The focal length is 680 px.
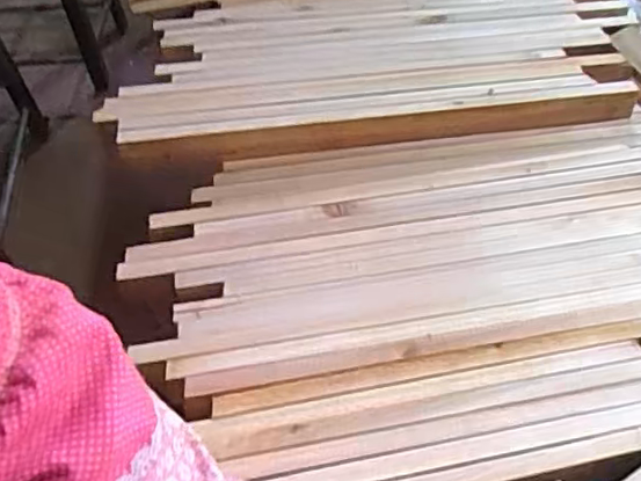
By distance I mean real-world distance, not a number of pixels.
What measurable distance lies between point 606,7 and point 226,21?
457mm

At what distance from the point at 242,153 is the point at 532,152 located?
0.29 meters

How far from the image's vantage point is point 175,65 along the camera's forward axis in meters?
0.75

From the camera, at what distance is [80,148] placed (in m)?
1.81

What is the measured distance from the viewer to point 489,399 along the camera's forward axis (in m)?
0.52

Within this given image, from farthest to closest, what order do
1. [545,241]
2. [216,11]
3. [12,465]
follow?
[216,11], [545,241], [12,465]

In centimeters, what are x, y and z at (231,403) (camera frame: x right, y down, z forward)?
(-6.3, 11.9, 54.0)

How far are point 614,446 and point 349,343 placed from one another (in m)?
0.21

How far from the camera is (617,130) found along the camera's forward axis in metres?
0.69

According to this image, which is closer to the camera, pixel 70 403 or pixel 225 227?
pixel 70 403

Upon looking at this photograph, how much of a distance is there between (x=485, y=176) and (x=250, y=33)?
1.072 feet

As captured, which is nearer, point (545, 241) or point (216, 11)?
point (545, 241)

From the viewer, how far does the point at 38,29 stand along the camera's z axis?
2.07 metres

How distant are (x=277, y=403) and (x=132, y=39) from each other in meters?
1.69

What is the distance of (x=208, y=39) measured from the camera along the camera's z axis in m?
0.78

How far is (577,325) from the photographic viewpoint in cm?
55.0

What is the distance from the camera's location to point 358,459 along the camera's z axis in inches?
19.84

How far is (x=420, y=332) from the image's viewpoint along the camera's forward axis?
559mm

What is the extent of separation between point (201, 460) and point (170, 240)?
284 mm

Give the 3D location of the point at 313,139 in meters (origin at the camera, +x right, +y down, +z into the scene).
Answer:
(-0.004, -0.105, 0.696)

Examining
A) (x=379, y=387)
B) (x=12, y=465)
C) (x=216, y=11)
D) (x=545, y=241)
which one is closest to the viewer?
(x=12, y=465)

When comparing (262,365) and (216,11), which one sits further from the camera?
(216,11)

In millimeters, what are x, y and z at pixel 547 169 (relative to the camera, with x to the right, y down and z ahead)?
(226, -71, 650)
